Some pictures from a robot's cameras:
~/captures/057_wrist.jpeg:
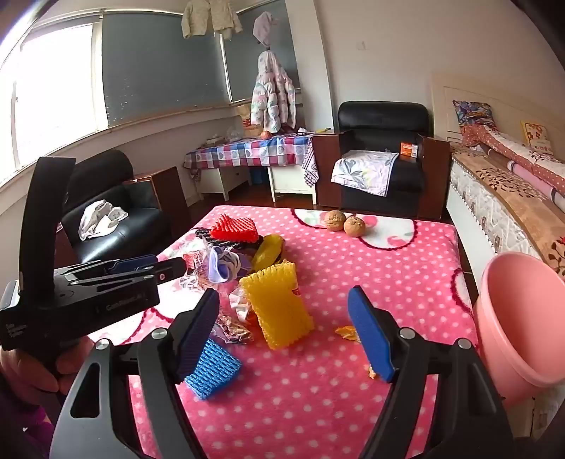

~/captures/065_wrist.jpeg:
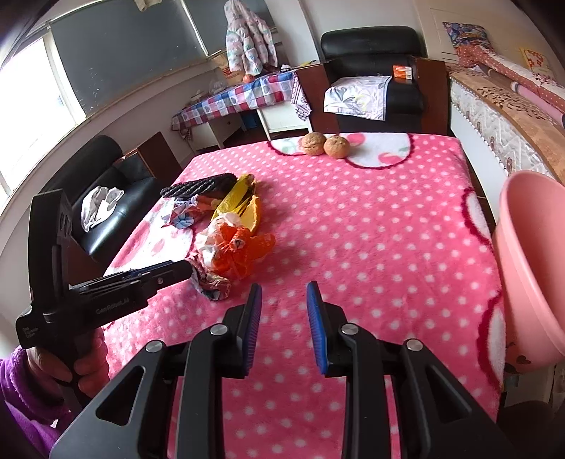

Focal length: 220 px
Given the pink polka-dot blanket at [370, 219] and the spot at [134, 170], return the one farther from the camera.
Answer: The spot at [134, 170]
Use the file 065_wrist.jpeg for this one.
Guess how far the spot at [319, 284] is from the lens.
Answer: 0.6 feet
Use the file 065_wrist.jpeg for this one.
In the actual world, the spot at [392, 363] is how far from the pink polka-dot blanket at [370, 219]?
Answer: 0.5 feet
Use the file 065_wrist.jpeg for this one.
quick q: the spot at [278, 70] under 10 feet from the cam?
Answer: Yes
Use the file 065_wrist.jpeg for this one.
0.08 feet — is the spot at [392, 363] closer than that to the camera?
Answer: No
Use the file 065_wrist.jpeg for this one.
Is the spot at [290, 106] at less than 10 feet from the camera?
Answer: Yes
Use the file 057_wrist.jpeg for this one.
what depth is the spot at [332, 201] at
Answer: 5.0 feet
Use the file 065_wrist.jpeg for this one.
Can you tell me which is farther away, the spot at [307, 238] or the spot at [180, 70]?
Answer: The spot at [180, 70]
